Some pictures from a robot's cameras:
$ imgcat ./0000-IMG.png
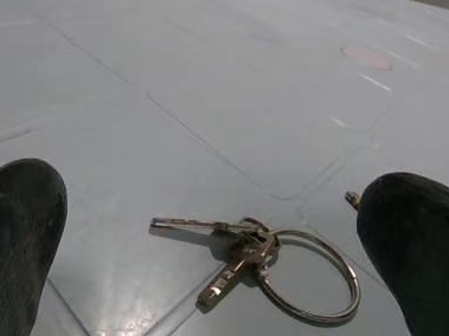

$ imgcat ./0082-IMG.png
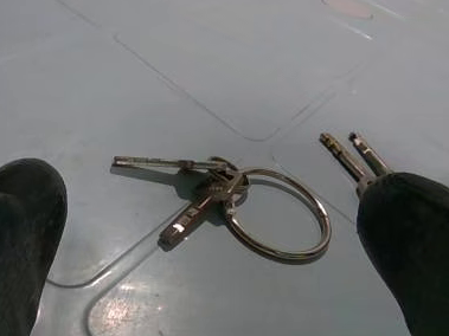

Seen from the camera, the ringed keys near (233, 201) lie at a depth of 0.175 meters.
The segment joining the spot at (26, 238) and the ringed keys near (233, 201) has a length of 0.104 meters.
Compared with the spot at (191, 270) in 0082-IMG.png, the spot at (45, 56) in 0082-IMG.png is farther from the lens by 0.072 meters.
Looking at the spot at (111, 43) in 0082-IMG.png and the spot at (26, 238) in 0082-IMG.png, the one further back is the spot at (111, 43) in 0082-IMG.png.
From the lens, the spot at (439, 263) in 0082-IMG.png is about 0.081 meters away.
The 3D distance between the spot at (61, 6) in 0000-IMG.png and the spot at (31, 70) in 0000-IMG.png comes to 0.128 meters.
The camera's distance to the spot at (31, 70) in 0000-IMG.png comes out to 0.265 meters.
